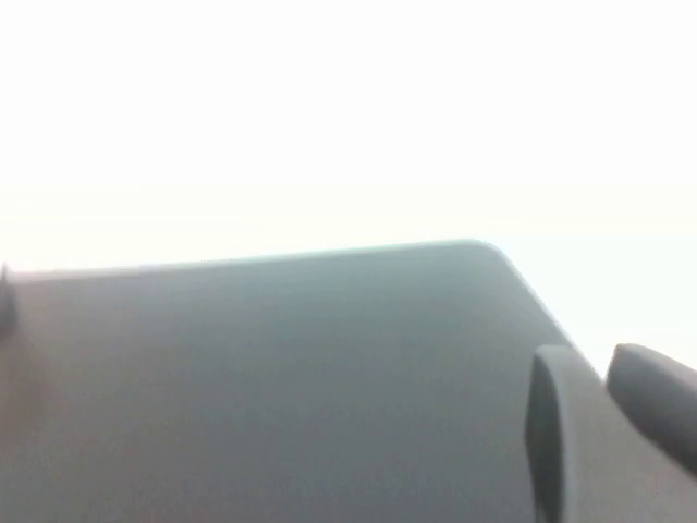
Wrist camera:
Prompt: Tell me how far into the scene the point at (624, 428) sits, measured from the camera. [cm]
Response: The z-distance from the camera to the point at (624, 428) is 8.6 cm.

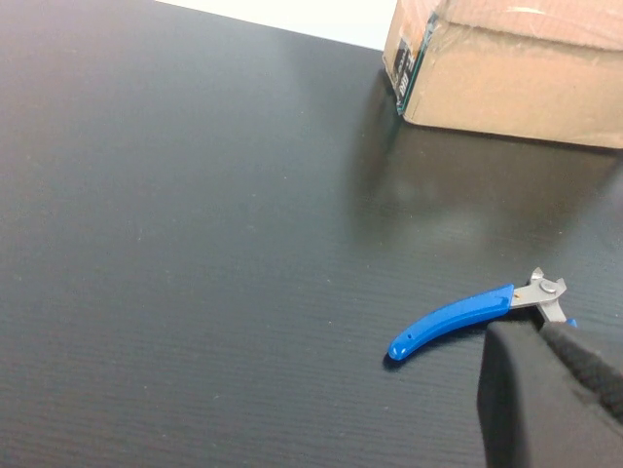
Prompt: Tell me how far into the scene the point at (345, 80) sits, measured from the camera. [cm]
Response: The z-distance from the camera to the point at (345, 80) is 47.3 cm.

